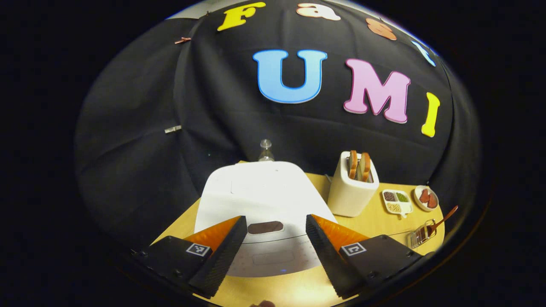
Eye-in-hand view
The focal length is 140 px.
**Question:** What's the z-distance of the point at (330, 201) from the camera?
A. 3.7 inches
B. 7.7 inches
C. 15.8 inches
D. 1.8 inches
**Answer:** C. 15.8 inches

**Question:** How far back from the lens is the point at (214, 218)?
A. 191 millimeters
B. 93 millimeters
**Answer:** A. 191 millimeters

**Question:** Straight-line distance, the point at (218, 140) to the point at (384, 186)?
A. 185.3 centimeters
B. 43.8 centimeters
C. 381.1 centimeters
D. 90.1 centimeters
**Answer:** D. 90.1 centimeters

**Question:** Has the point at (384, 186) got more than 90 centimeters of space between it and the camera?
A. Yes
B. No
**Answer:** B. No

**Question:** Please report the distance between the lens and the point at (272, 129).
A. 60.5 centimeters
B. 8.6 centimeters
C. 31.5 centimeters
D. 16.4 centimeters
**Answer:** A. 60.5 centimeters

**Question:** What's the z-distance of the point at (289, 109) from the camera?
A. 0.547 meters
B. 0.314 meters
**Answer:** A. 0.547 meters

